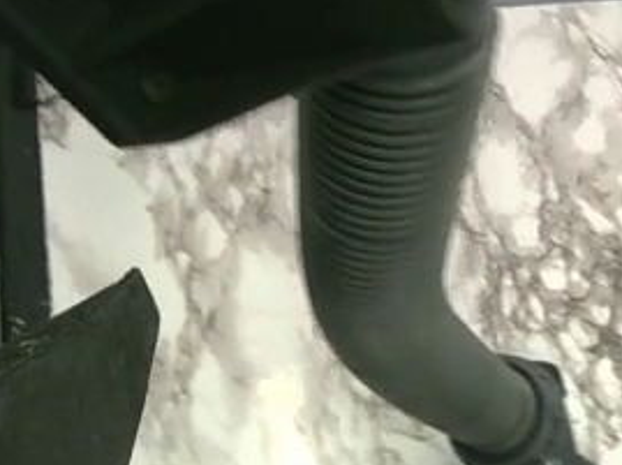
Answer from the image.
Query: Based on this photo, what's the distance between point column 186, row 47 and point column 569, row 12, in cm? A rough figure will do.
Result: 75
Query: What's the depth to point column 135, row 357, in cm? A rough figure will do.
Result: 15
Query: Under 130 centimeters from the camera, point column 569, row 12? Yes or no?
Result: yes
